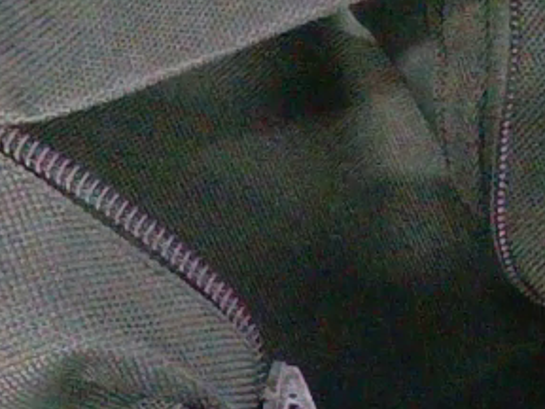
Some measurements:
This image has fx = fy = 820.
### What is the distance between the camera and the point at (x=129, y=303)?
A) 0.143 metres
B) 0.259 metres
A)

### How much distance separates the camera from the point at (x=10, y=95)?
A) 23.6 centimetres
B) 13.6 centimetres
B)

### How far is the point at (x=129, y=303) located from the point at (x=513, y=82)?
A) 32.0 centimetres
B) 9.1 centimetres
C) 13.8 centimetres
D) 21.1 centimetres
B)

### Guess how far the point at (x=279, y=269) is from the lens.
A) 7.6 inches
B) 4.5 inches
A)

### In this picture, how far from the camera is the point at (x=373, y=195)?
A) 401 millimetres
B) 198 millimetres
B)

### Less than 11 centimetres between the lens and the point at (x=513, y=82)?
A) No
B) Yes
A)

